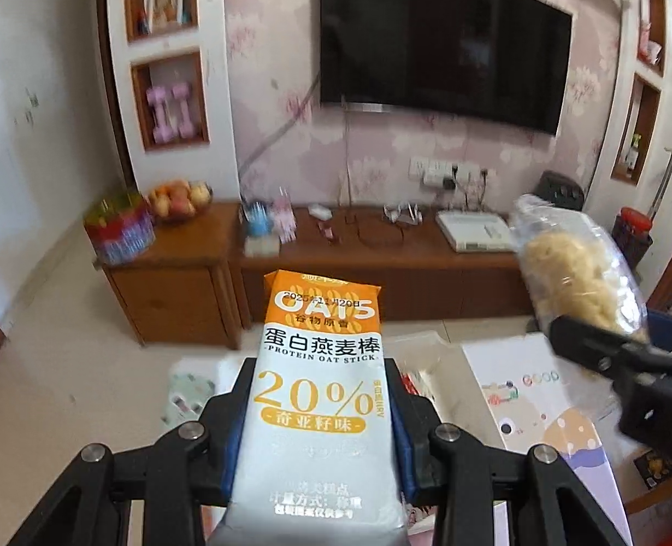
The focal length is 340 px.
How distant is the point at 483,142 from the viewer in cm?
133.4

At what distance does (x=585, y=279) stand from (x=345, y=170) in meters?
1.363

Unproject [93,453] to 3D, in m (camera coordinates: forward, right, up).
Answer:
(0.055, -0.056, -0.042)

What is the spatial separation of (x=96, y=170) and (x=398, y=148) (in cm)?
238.5

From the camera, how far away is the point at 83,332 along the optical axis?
1.309 metres

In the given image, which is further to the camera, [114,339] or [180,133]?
[114,339]

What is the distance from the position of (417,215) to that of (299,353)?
142.3 centimetres

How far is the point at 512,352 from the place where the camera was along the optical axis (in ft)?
1.708

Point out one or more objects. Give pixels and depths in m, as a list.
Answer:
- white box (535, 405): 0.435 m

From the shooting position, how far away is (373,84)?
1124 mm

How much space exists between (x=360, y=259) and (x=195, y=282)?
584 millimetres

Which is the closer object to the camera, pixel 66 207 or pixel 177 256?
pixel 177 256

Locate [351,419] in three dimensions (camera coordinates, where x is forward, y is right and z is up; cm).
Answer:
(8.4, 0.4, -3.9)

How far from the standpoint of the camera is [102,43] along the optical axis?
171.1 cm

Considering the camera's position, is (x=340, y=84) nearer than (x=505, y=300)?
Yes

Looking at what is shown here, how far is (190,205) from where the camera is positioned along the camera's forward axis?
1122mm

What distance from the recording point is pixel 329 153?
1.355 metres

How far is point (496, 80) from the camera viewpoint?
1.096 m
